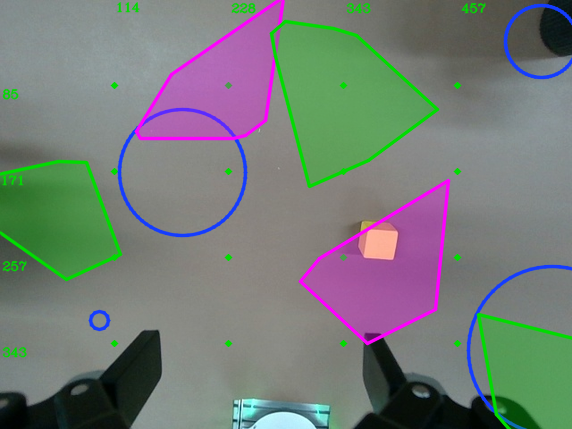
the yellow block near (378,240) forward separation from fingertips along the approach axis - 384 millimetres
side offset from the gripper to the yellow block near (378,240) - Right: 158 millimetres
